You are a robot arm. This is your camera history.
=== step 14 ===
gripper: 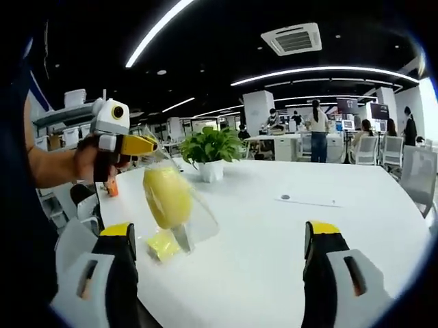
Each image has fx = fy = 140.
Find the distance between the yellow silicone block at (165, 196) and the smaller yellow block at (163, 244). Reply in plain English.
They're about 0.259 m apart.
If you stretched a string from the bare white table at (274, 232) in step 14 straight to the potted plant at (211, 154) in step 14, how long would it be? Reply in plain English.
I'd say 0.532 m.
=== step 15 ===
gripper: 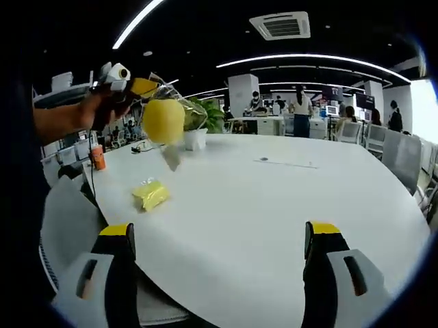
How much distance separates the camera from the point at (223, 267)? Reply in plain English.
Somewhere near 0.186 m.
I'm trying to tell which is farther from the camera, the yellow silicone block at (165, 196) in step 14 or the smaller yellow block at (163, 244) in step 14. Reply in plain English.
The smaller yellow block is the farther one.
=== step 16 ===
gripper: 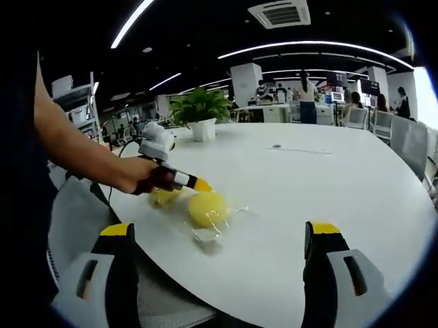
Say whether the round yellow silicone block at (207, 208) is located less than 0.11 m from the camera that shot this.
No
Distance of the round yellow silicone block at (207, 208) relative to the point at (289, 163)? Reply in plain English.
~0.328 m
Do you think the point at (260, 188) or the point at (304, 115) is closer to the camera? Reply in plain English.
Pretty sure it's the point at (260, 188).
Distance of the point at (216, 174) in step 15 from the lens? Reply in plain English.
0.529 m or so.
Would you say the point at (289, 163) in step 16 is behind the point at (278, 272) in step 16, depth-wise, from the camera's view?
Yes
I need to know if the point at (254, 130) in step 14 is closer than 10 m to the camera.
Yes
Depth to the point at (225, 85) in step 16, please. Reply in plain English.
Around 5.729 m.
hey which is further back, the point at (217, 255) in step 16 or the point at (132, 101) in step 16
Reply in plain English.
The point at (132, 101) in step 16, it's more distant.
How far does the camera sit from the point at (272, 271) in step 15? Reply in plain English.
0.164 m or so.
